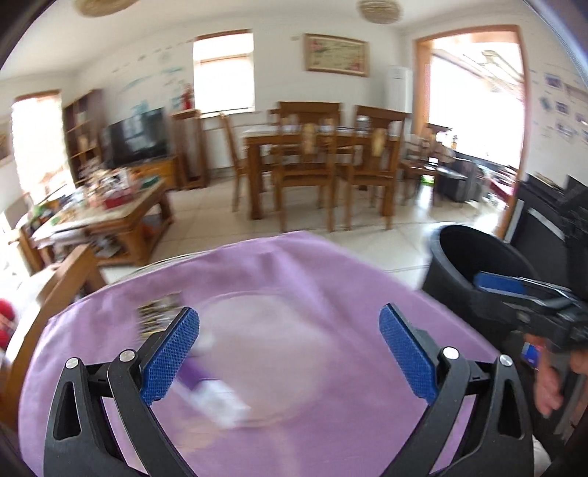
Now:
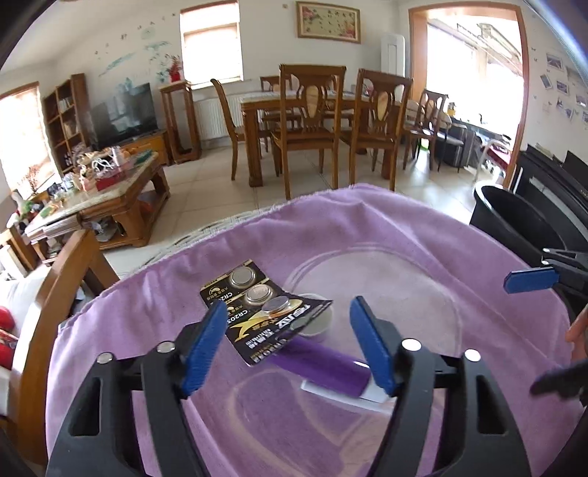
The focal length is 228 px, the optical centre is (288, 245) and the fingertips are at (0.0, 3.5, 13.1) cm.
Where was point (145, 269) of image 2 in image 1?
[109, 288]
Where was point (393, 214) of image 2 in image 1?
[305, 263]
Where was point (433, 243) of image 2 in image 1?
[334, 292]
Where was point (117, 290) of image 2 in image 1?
[87, 301]
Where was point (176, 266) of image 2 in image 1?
[128, 290]
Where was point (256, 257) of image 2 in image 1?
[181, 290]
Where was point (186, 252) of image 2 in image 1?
[137, 280]
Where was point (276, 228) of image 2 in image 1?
[200, 268]
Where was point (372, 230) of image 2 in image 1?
[275, 277]
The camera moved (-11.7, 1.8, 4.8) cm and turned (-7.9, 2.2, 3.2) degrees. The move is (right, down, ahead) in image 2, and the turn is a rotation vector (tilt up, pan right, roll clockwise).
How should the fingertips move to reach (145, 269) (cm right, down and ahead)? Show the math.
Same point in image 1: (109, 288)
Lens distortion: too large to triangulate
Estimated depth ≈ 19.6 cm
Right of the camera ≈ -14.5 cm
Down from the camera ≈ 2.4 cm
From the fingertips = (right, down, depth) - fingertips = (-14.5, 2.4, 19.6) - (0.0, 3.5, 13.1) = (-14.5, -1.1, 6.5) cm
Between the fingers? no
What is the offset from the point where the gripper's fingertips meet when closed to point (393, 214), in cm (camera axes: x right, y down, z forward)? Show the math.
Same point in image 1: (305, 263)
Lens distortion: too large to triangulate
Estimated depth ≈ 25.4 cm
Right of the camera ≈ 12.7 cm
Down from the camera ≈ -3.8 cm
From the fingertips = (right, down, depth) - fingertips = (12.7, -3.8, 25.4) - (0.0, 3.5, 13.1) = (12.7, -7.3, 12.3) cm
Between the fingers? no
